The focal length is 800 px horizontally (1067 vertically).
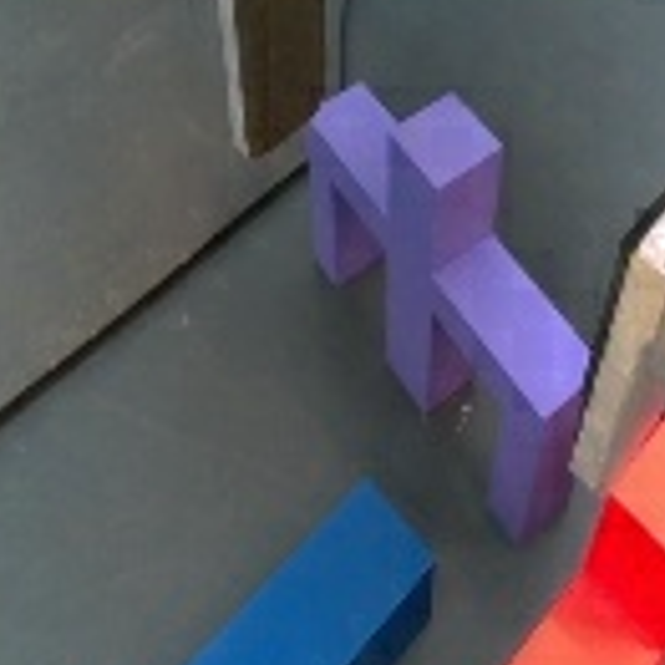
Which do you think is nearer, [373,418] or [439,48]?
[373,418]

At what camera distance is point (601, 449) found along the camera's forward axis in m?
0.131

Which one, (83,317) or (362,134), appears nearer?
(362,134)

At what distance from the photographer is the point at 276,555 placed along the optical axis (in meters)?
0.322

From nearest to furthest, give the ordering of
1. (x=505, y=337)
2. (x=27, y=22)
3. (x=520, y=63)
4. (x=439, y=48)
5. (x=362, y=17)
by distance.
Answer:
(x=505, y=337) → (x=27, y=22) → (x=520, y=63) → (x=439, y=48) → (x=362, y=17)

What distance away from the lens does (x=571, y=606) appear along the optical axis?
9.16 inches

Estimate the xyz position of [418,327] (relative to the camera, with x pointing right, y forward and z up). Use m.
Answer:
(0.036, 0.326, 0.001)

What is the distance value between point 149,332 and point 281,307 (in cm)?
6.3

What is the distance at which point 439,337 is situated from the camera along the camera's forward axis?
325 mm

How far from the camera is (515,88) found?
0.402 metres

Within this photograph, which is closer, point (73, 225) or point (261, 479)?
point (261, 479)

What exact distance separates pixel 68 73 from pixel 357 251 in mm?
145

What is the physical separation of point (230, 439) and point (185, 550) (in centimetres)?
4.5

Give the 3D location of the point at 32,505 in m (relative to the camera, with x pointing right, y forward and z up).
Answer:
(-0.126, 0.339, -0.055)

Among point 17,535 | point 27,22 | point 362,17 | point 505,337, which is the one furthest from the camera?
point 362,17

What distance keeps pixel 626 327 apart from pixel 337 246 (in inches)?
10.49

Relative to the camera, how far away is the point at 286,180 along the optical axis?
17.18 inches

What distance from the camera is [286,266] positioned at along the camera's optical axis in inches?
15.93

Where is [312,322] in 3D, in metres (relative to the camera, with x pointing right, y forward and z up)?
(-0.009, 0.385, 0.003)

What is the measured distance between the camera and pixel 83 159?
37.4cm

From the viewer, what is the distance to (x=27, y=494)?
34.2cm

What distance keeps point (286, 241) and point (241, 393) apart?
0.076 metres

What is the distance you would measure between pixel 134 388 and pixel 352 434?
0.102m
